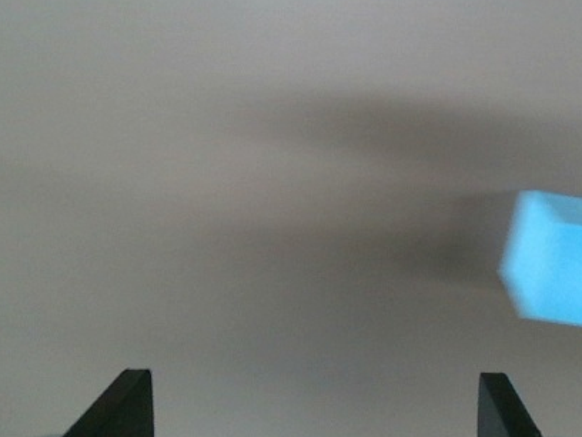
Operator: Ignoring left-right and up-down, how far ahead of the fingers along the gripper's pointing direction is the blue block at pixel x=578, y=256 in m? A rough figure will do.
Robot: ~0.11 m
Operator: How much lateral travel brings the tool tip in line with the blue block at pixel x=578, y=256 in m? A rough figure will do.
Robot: 0.12 m right
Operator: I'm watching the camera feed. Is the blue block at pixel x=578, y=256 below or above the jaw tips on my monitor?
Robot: Above
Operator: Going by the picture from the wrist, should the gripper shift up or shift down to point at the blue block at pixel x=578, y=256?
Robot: Up
